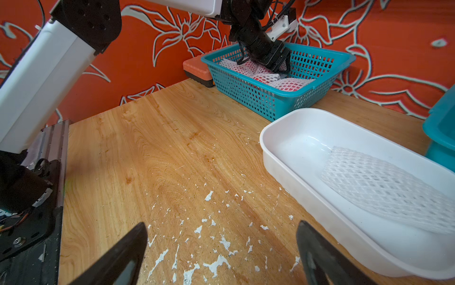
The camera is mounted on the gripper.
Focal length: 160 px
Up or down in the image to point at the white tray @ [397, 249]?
Move the hand down.
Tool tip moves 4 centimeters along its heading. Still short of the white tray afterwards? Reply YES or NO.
YES
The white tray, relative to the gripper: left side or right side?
From what I can see, right.
